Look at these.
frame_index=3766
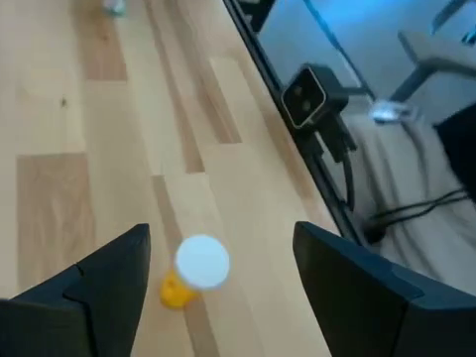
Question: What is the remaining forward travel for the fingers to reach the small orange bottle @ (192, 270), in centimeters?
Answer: 2.9 centimetres

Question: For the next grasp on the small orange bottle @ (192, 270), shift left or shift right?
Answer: left

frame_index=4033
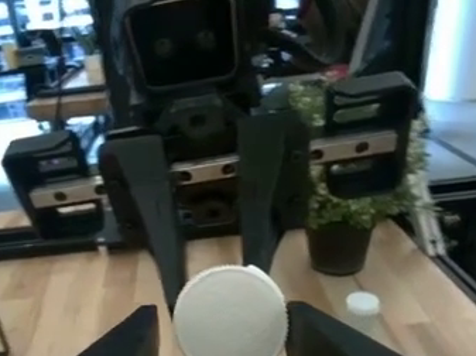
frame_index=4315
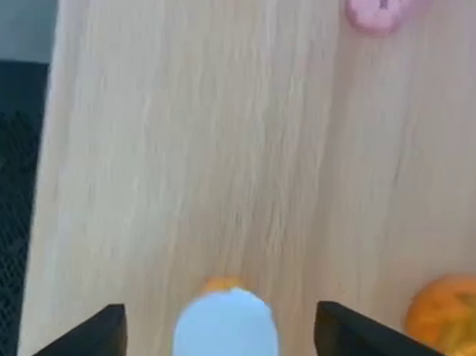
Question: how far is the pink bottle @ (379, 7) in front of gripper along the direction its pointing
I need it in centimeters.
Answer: 8.1 centimetres

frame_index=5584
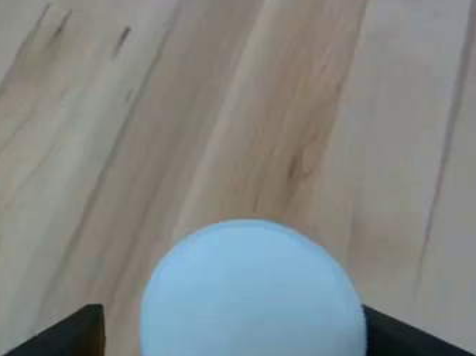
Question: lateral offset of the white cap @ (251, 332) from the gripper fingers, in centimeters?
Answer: right: 0.4 centimetres

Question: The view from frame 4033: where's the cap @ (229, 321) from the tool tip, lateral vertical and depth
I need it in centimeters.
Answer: right: 0.1 centimetres; up: 0.4 centimetres; back: 0.6 centimetres

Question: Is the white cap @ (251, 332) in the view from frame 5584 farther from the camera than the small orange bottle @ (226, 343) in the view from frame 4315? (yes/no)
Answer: no

